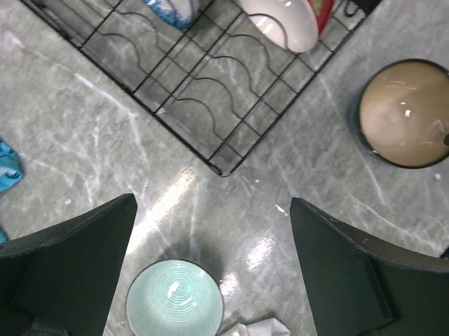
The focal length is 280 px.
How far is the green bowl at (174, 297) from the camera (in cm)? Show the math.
Physical size ≈ 10.9 cm
Edges: (126, 297), (222, 297)
Size in pixels = 222 − 126 = 96 px
Distance from the camera = focal length × physical size / size in pixels = 280 × 10.9 / 96 = 31.8 cm
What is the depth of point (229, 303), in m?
0.368
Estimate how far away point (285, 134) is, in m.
0.368
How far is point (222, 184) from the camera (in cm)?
36.8
